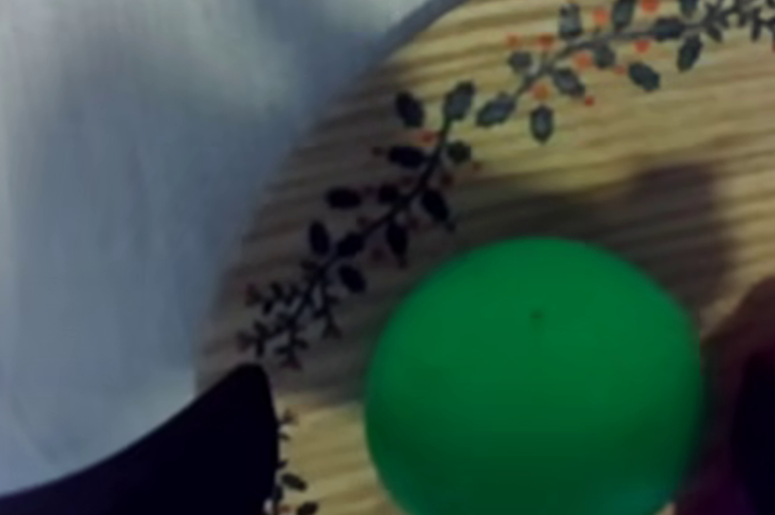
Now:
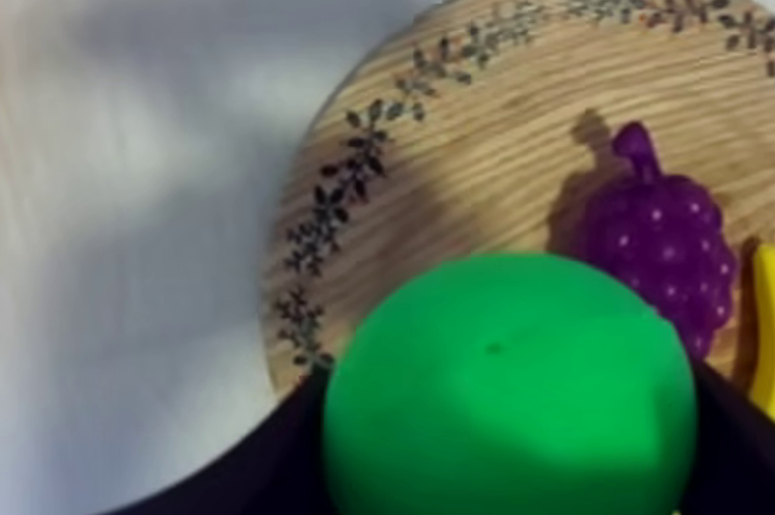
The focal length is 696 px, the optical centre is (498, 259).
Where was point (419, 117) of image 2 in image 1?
[542, 132]
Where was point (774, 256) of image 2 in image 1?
out of view
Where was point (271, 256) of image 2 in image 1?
[217, 324]
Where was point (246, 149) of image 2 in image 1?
[198, 114]
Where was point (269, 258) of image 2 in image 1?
[214, 326]
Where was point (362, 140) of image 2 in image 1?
[419, 154]
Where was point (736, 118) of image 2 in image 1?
out of view
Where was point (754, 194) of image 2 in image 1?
out of view
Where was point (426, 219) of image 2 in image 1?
hidden
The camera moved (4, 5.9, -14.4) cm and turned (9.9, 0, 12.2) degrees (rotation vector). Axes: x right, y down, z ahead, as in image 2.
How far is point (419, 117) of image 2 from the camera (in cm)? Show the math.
In image 1: (542, 132)
Lens distortion: small
Without the rotation = (542, 132) rotated by (-9.9, 0, -12.2) degrees = (527, 246)
Parallax in y = 246 - 117 = 129 px
Pixels from centre = 246 - 259 = -13 px
Depth = (focal length * move down - pixels from centre * move ahead) / parallax = (696 * 5.9 - (-13) * (-14.4)) / 129 = (4106.4 - 187.2) / 129 = 3919.2 / 129 = 30.4 cm
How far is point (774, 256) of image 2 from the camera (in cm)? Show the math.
In image 1: out of view, so can't triangulate
Depth by eye ≈ 31.8 cm
